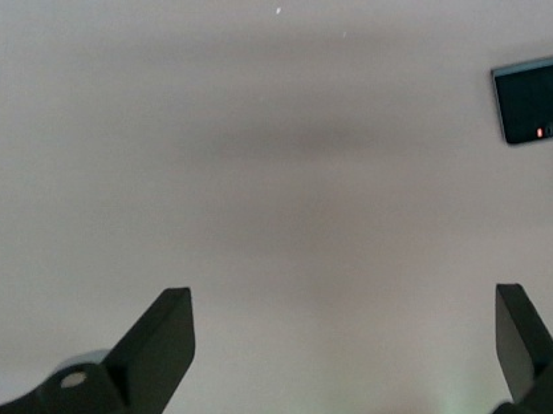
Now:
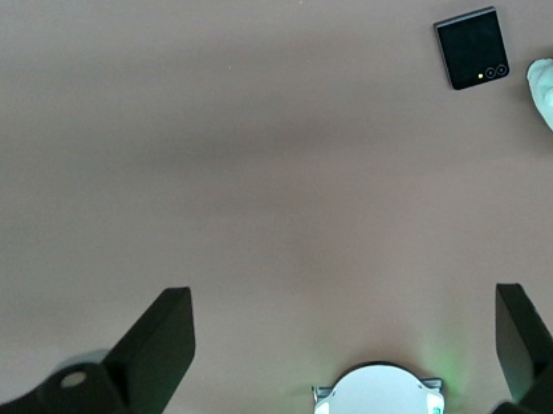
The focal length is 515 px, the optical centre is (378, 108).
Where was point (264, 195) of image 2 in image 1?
[287, 239]
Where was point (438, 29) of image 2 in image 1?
[496, 78]
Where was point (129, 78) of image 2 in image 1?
[154, 101]
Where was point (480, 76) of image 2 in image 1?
[539, 132]
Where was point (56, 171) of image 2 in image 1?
[72, 191]
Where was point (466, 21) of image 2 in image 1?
[529, 72]
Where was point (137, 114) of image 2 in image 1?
[159, 139]
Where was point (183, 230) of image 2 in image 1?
[198, 266]
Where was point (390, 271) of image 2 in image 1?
[417, 335]
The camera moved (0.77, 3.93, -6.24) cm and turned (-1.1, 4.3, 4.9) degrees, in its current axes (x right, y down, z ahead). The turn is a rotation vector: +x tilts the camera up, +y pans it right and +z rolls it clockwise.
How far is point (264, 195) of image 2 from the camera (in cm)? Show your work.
In image 1: (287, 239)
Lens distortion: small
With the camera's turn undone = (287, 239) rotated by (1.1, -4.3, -4.9) degrees = (258, 239)
Parallax in y = 239 - 195 = 44 px
Pixels from centre = 239 - 108 = 131 px
Depth = (focal length * move down - pixels from centre * move ahead) / parallax = (515 * 3.93 - 131 * (-6.24)) / 44 = (2023.95 - (-817.44)) / 44 = 2841.39 / 44 = 64.6 cm
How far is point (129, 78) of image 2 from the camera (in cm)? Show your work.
In image 1: (154, 101)
Lens distortion: small
With the camera's turn undone = (154, 101) rotated by (1.1, -4.3, -4.9) degrees = (106, 112)
Parallax in y = 112 - 78 = 34 px
Pixels from centre = 112 - 108 = 4 px
Depth = (focal length * move down - pixels from centre * move ahead) / parallax = (515 * 3.93 - 4 * (-6.24)) / 34 = (2023.95 - (-24.96)) / 34 = 2048.91 / 34 = 60.3 cm
